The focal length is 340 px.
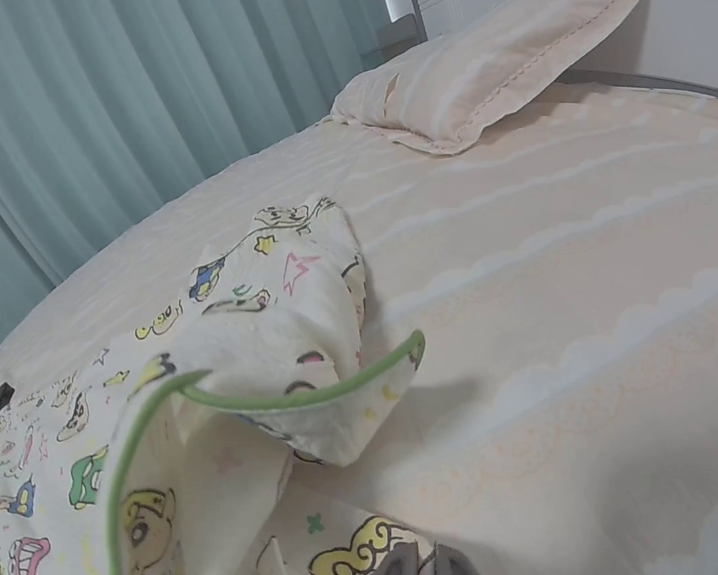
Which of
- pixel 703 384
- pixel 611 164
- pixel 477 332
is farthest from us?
pixel 611 164

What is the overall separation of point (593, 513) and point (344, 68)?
1694 millimetres

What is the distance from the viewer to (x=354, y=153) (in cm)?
48.3

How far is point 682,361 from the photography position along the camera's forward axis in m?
0.092

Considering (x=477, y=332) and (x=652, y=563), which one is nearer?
(x=652, y=563)

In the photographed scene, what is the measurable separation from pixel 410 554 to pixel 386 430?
0.055 m

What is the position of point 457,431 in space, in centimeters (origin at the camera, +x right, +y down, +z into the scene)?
(3.4, 4.9, 10.8)

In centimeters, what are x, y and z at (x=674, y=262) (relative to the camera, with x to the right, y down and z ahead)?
(15.5, -2.3, 13.2)

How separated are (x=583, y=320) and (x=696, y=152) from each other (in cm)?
26.4

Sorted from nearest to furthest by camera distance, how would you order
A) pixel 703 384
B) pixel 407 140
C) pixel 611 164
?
pixel 703 384 → pixel 611 164 → pixel 407 140

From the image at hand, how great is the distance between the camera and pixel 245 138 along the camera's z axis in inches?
54.82

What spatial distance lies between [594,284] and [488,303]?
5.2 cm

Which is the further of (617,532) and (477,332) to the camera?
(477,332)

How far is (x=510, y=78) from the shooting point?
1.249ft

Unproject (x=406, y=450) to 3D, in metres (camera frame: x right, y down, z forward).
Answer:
(0.016, 0.056, 0.110)

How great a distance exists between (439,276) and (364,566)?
14.4 cm

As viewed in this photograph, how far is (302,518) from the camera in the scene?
0.095 meters

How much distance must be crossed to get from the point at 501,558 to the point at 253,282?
8.59 inches

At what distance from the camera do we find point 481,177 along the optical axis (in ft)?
0.921

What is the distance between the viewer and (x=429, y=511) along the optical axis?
0.292ft

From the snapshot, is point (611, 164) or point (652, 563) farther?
point (611, 164)

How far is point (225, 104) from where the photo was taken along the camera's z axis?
131.4cm

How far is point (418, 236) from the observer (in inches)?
8.99
